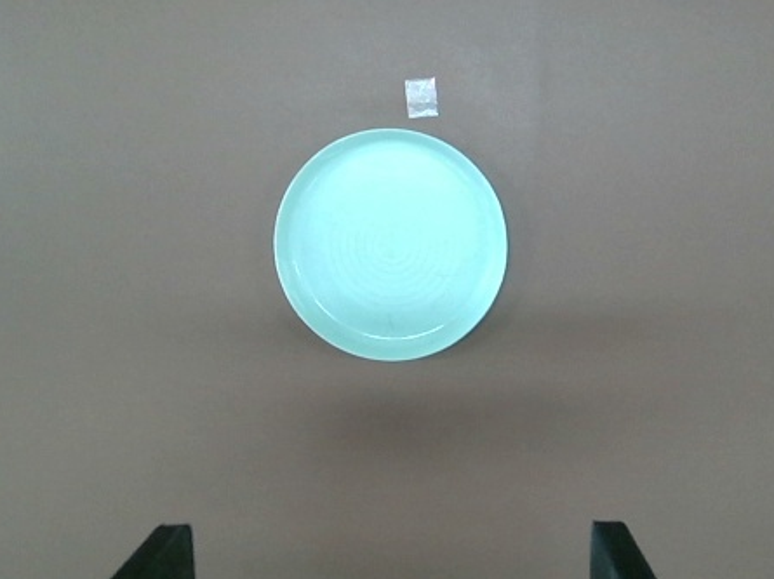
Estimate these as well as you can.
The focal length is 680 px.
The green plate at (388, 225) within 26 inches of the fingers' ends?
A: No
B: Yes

B

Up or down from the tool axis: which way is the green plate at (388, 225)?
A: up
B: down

A

